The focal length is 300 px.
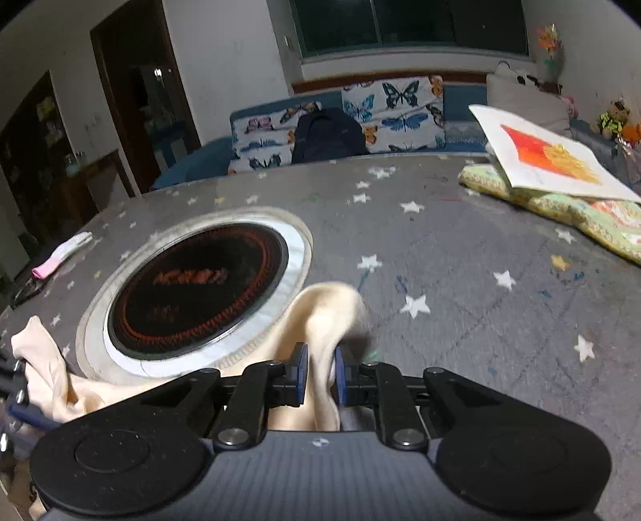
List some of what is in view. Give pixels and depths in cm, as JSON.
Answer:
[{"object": "round black burner", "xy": [200, 289], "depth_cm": 29.7}, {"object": "grey starry tablecloth", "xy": [461, 261], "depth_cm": 24.7}]

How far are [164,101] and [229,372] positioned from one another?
4343mm

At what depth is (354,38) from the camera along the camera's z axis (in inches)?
74.09

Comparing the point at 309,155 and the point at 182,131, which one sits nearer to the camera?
the point at 309,155

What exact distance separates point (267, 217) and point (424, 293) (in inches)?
9.58

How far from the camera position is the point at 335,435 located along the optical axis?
0.058 m

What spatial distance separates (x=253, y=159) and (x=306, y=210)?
1418 mm

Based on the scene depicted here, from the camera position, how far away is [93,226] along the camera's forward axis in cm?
59.6

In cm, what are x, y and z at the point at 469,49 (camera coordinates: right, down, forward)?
(119.7, -182.9, 163.7)

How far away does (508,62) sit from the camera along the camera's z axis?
1.570m

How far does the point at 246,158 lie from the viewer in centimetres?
162.3

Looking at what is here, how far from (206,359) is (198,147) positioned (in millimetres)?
2290

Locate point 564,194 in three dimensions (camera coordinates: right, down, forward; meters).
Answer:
(0.296, -0.100, 0.261)

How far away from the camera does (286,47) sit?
1.642 m

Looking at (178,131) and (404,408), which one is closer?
(404,408)

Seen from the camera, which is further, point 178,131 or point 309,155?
point 178,131

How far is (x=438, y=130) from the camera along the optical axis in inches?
55.31

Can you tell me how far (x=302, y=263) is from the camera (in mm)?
295
